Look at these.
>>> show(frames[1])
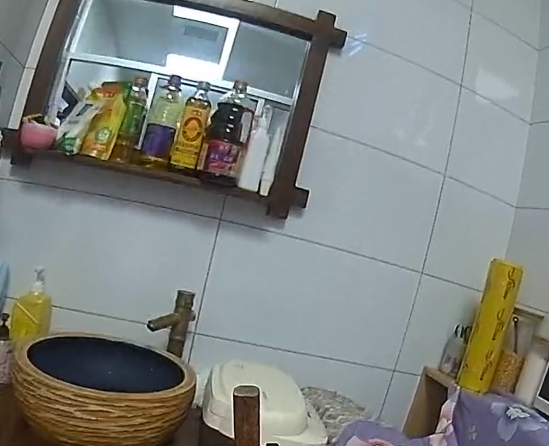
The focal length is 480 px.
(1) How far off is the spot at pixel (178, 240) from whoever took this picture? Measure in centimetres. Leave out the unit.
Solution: 117
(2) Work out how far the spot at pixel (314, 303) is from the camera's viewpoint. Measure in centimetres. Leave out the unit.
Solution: 126
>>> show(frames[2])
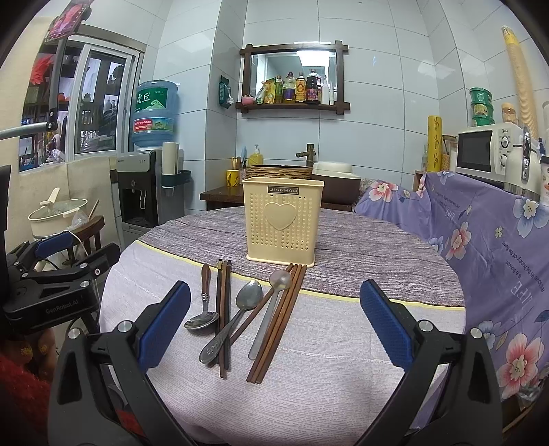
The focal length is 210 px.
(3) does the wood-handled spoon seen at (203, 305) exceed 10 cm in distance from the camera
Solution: yes
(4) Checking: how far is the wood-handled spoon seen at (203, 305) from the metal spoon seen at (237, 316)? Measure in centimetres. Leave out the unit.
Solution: 6
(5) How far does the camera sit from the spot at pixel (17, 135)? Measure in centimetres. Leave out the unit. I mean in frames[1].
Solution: 101
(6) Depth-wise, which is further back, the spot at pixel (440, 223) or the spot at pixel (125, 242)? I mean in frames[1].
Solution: spot at pixel (440, 223)
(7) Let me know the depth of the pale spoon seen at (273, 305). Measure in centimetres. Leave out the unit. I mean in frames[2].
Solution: 28
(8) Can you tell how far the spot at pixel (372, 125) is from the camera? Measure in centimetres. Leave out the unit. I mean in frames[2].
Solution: 118
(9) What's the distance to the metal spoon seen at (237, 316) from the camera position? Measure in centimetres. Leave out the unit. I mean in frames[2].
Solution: 25
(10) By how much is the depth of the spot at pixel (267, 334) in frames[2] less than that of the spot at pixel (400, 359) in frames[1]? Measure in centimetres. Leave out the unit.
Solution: 110
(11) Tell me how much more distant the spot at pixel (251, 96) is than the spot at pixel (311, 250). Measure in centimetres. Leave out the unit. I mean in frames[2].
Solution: 94
